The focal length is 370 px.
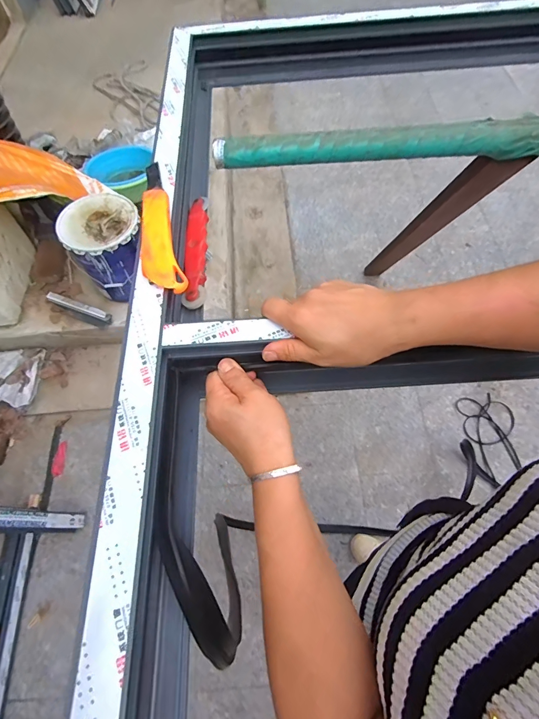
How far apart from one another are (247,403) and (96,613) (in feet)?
0.602

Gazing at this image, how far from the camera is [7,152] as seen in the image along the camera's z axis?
4.963 feet

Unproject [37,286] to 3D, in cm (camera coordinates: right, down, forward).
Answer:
(-100.3, -31.7, 159.8)

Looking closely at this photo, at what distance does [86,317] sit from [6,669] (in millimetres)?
1169

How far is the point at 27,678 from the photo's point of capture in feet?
3.676

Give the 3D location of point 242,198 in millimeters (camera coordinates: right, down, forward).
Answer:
(-149, -886, 2040)

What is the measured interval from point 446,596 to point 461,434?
4.517 ft

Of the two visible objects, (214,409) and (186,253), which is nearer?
(214,409)

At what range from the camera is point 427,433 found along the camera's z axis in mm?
1445

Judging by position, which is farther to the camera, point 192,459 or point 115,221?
point 115,221

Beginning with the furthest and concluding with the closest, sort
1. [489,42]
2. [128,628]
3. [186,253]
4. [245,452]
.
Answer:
[489,42] → [186,253] → [245,452] → [128,628]

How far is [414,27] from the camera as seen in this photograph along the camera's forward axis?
0.654 m

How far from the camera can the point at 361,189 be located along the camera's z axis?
6.938ft

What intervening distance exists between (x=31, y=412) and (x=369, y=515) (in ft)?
4.488

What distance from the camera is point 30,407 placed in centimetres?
149.9

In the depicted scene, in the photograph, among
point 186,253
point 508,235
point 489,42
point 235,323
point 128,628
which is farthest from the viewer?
point 508,235

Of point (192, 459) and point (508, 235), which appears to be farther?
point (508, 235)

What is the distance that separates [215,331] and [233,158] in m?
0.432

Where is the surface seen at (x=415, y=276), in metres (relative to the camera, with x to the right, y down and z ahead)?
(0.694, -0.395, 1.753)

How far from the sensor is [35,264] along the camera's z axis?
5.541ft

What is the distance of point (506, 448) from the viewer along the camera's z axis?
1.437 m

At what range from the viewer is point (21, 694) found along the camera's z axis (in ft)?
3.603

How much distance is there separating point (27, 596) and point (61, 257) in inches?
55.30
